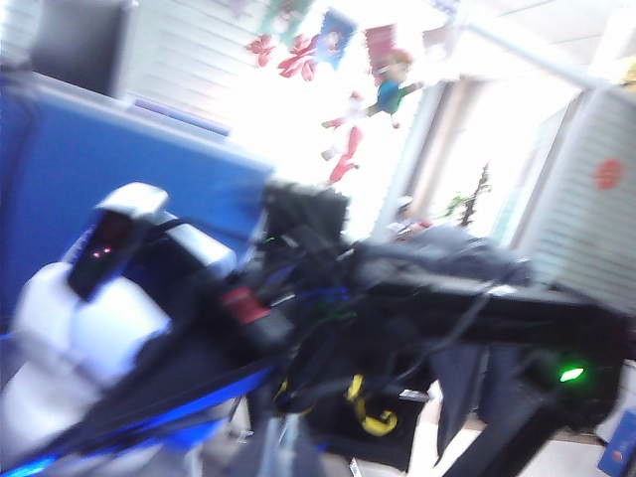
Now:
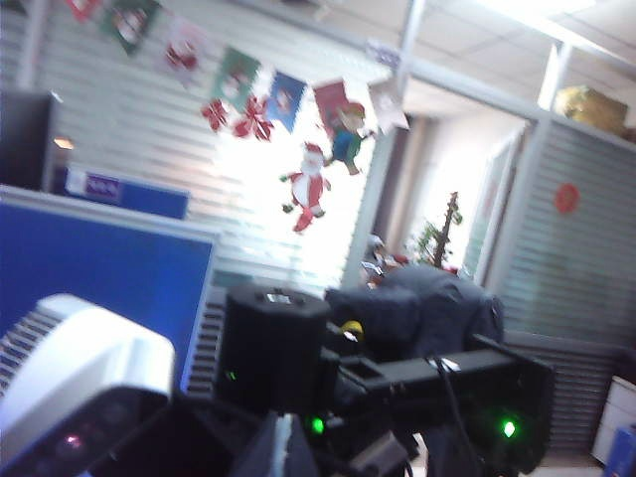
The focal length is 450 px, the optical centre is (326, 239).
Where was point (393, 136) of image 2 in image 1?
[439, 92]
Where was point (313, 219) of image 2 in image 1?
[349, 170]
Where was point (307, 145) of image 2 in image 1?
[352, 91]
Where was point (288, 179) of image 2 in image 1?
[330, 124]
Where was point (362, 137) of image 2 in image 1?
[409, 89]
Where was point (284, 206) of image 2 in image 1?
[324, 152]
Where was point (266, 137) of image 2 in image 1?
[310, 79]
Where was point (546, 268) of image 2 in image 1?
[575, 244]
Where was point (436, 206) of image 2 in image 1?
[467, 174]
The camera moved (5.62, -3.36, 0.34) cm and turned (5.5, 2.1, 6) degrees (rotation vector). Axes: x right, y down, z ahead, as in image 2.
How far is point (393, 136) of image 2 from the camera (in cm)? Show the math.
Match in image 1: (439, 92)
Lens distortion: small
Corrected for the turn = (439, 92) rotated by (-5.5, -2.1, -6) degrees = (406, 130)
Disparity in x = 406 - 393 = 13 px
Pixels from centre = 406 - 326 = 80 px
Depth = (focal length * move right - pixels from centre * move ahead) / disparity = (450 * 5.62 - 80 * 0.34) / 13 = (2529 - 27.2) / 13 = 2501.8 / 13 = 192.4 cm
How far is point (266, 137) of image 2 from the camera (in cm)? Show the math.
Match in image 1: (310, 79)
Lens distortion: small
Corrected for the turn = (310, 79) rotated by (-5.5, -2.1, -6) degrees = (280, 129)
Disparity in x = 280 - 266 = 14 px
Pixels from centre = 280 - 326 = -46 px
Depth = (focal length * move right - pixels from centre * move ahead) / disparity = (450 * 5.62 - (-46) * 0.34) / 14 = (2529 - (-15.64)) / 14 = 2544.64 / 14 = 181.8 cm
